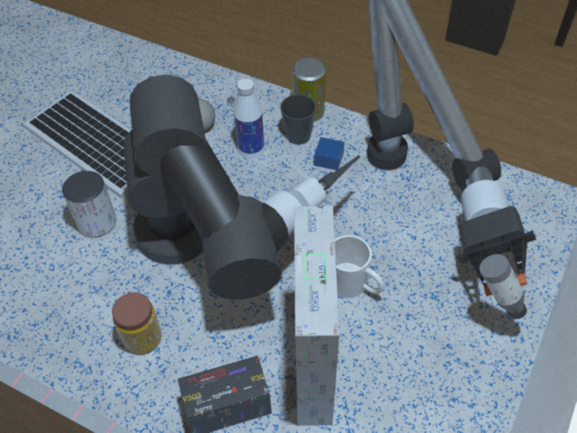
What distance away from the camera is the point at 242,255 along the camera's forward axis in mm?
1021

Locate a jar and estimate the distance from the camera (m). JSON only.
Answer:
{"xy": [136, 322], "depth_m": 1.106}

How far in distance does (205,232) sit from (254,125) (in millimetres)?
361

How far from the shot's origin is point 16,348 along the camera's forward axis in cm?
119.2

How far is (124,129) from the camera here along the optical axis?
1.47m

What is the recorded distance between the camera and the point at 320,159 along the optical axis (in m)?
1.40

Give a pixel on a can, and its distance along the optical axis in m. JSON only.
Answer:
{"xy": [89, 203], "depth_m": 1.247}

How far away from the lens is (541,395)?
892 millimetres

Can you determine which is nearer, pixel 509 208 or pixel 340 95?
pixel 509 208

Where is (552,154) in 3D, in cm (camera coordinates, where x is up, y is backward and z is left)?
(19.8, -229.5, -84.6)

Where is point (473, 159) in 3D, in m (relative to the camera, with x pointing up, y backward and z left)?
(0.101, -1.275, -0.330)

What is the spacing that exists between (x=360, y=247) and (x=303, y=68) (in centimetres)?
40.4

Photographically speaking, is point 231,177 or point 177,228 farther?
point 231,177

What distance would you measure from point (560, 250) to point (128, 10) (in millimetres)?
2062

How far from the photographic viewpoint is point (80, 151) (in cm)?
143.5

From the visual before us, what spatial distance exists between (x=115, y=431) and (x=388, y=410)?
0.47 m

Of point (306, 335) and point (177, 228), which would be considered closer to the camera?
point (306, 335)

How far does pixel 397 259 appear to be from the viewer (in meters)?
1.28

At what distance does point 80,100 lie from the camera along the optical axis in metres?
1.52
